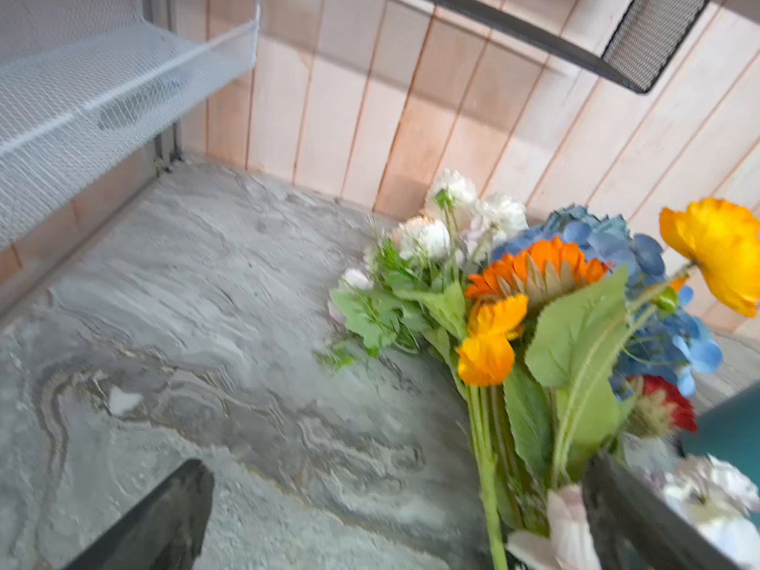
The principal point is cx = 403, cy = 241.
[request] camera frame (x right, y down, z forward): where is the yellow flower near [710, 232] relative to the fingertip point, in cm?
[reply] (18.6, -6.4, 12.9)
[request] Estimate the offset from the camera to the red bloom in cm, expressed along x right, y down, z forward.
[reply] (26.0, 13.3, 34.7)
